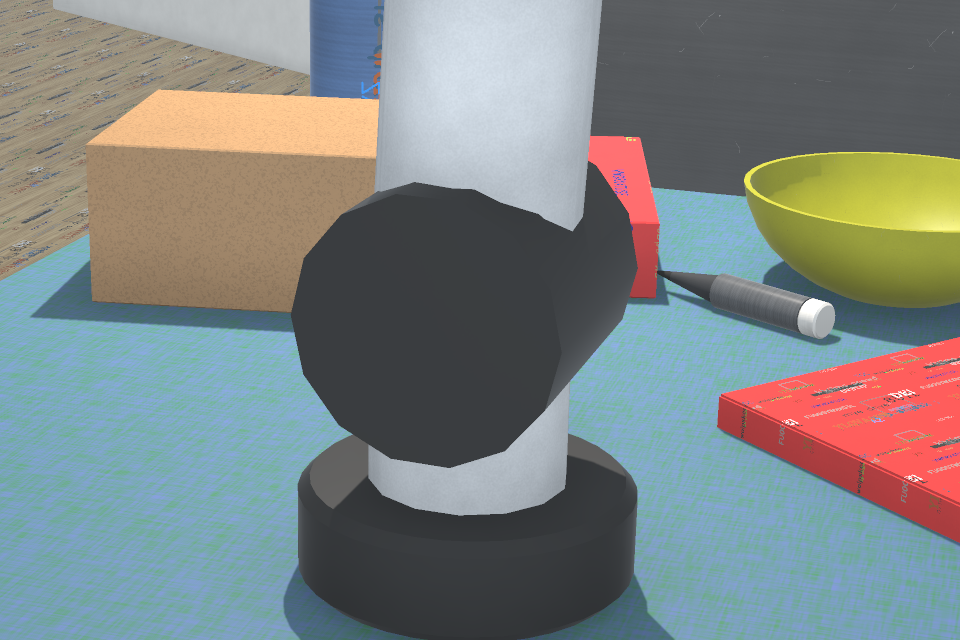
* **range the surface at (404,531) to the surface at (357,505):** 1.0 inches
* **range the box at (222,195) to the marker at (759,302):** 10.2 inches
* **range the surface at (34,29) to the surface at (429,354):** 199.8 inches
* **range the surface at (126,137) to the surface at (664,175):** 21.4 inches
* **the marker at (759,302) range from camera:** 36.0 inches
